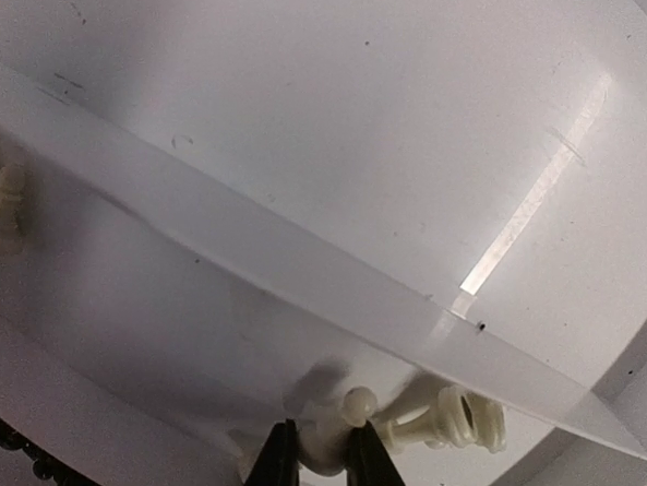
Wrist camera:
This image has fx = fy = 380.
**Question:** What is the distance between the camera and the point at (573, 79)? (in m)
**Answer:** The camera is 0.069m from the point at (573, 79).

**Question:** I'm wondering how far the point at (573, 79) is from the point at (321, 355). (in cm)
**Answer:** Roughly 9.3cm in a straight line.

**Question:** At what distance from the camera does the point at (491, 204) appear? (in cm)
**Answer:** It's 8.0cm away.

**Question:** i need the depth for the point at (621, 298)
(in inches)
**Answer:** It's roughly 3.4in from the lens.

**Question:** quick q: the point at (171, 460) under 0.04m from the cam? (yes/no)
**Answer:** No

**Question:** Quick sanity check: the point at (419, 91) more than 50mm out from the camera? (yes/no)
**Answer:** Yes

